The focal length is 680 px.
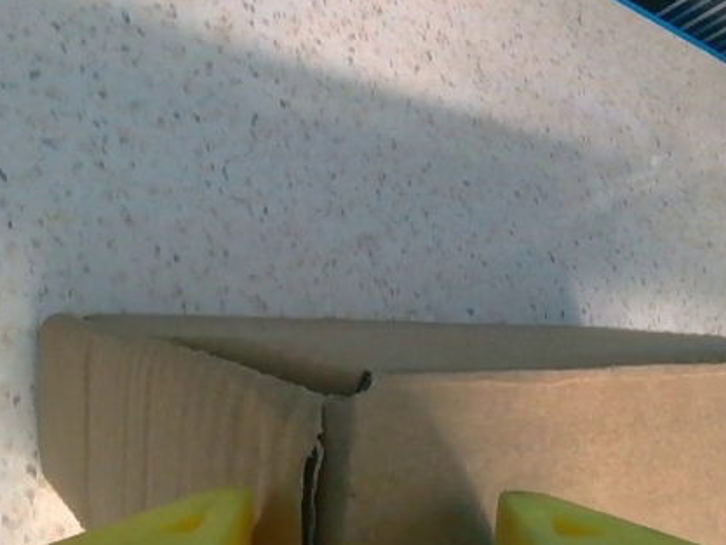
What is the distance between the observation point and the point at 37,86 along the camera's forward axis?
23.9 cm

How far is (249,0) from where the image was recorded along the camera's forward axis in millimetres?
304

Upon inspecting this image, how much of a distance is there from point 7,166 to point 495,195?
0.785 feet

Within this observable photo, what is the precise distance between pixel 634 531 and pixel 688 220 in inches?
18.53

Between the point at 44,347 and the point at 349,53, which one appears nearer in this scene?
the point at 44,347

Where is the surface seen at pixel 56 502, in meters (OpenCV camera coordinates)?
(-0.096, 0.072, 0.211)

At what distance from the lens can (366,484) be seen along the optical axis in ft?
0.272

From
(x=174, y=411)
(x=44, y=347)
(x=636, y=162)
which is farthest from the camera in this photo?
(x=636, y=162)

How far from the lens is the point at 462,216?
13.84 inches

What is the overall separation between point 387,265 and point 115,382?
0.182m

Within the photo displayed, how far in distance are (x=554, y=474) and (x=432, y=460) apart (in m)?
0.026

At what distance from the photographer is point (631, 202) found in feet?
1.481

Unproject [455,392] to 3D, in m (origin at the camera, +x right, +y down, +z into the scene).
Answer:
(0.013, 0.017, 0.093)

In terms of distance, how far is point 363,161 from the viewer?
0.321 meters

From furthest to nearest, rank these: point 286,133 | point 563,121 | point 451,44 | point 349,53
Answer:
1. point 563,121
2. point 451,44
3. point 349,53
4. point 286,133

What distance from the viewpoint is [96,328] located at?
0.543 feet

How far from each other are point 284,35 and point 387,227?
0.100 metres

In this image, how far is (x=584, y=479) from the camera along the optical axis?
0.109 metres

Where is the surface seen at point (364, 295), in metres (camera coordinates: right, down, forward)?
(0.001, 0.010, 0.302)

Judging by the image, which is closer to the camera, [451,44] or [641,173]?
[451,44]

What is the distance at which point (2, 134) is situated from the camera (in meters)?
0.229

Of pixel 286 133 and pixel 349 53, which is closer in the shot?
pixel 286 133
